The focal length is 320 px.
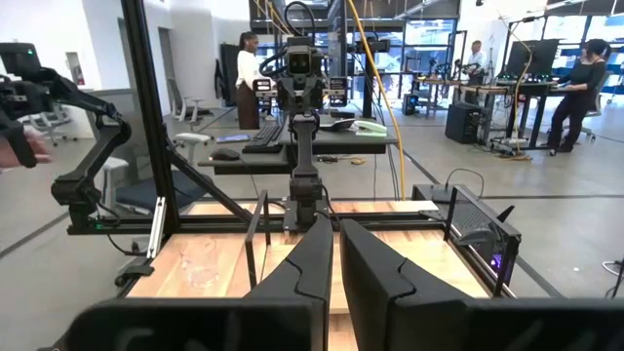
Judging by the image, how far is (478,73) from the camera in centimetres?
469.1

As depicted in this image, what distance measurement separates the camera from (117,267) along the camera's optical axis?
2166mm

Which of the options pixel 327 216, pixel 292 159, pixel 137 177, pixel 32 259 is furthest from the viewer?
pixel 32 259

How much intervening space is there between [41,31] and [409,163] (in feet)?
16.673

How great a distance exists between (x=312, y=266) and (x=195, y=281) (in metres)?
0.666

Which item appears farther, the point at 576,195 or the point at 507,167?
the point at 507,167

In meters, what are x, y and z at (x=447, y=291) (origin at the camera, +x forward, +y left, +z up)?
(0.061, -0.027, -0.022)

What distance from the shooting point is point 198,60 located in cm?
517.3

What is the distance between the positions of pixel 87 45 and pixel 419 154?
16.009 feet

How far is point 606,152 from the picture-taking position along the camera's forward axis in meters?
4.474

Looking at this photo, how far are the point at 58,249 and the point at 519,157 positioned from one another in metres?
5.272

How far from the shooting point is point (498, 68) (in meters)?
4.692

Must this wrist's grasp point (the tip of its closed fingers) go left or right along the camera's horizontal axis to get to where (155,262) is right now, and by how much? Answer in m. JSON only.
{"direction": "left", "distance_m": 0.364}

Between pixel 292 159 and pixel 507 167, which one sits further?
pixel 507 167

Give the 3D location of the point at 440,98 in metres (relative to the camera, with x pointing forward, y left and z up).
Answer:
(5.620, -2.347, 1.417)

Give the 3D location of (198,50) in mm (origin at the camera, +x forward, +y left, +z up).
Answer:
(5123, 1814, 2090)

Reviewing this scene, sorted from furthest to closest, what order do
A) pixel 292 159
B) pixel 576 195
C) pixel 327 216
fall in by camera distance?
pixel 576 195
pixel 292 159
pixel 327 216

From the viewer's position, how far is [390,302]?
6.4 cm

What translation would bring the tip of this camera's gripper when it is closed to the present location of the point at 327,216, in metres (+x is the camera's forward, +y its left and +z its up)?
(0.744, -0.038, -0.087)

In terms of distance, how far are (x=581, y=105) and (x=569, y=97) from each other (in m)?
0.168

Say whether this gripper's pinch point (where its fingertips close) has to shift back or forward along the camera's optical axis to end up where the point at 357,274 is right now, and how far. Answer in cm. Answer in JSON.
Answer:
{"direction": "back", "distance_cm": 2.2}

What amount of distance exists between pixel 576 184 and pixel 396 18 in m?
3.389

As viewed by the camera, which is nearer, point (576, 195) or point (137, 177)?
point (137, 177)

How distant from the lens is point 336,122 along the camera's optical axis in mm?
1341

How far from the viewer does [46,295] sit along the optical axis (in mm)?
1897

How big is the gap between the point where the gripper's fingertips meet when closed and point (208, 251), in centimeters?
72.1

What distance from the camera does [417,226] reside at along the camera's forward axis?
2.786 feet
